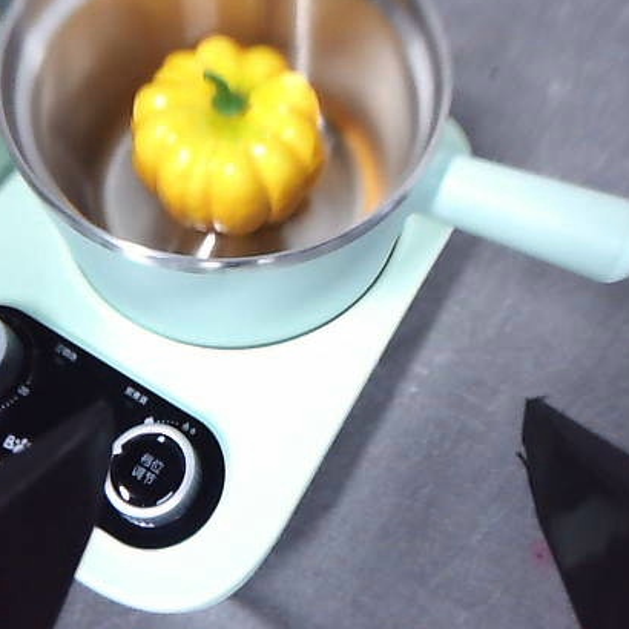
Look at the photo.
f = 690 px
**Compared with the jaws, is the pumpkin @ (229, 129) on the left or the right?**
Left, that's it.

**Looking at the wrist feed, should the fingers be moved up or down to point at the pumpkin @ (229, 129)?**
Up, in the camera frame.

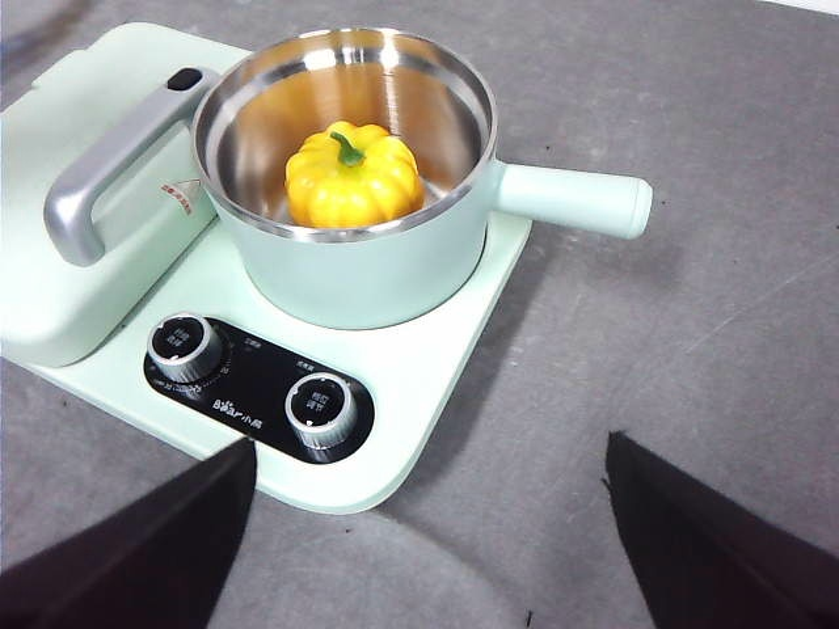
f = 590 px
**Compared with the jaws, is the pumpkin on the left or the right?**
Left, that's it.

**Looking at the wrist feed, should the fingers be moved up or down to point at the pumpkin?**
Up, in the camera frame.

